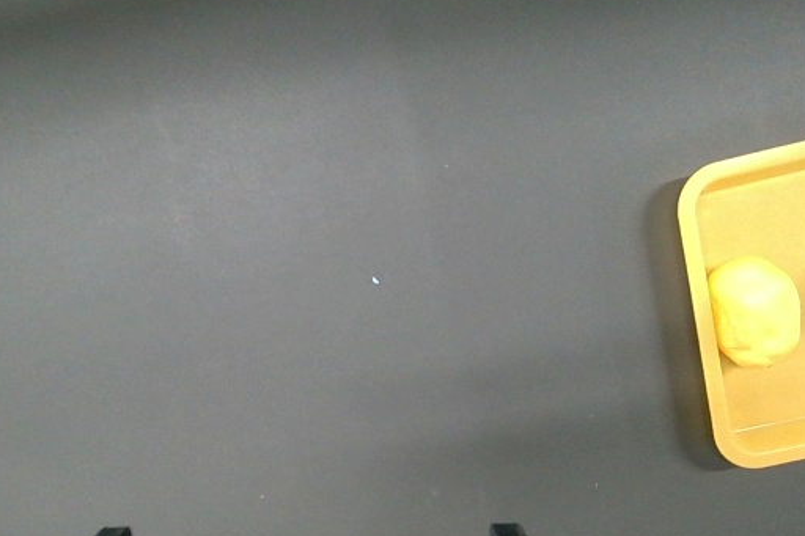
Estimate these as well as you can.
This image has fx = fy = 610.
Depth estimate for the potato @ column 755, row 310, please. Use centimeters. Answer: 47.5 cm
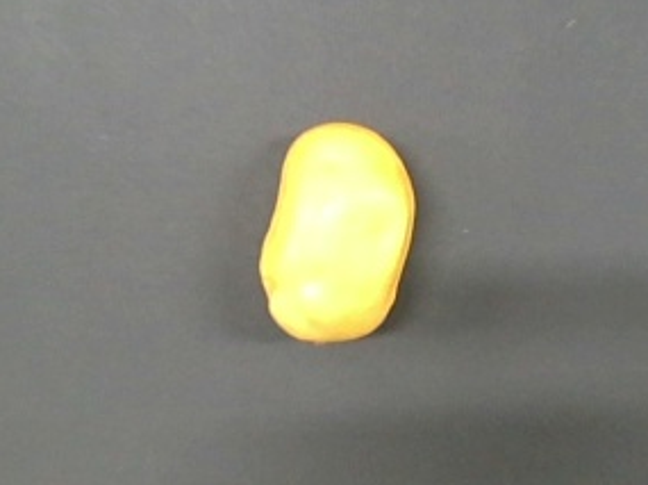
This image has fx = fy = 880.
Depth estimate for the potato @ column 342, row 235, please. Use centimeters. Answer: 36.0 cm
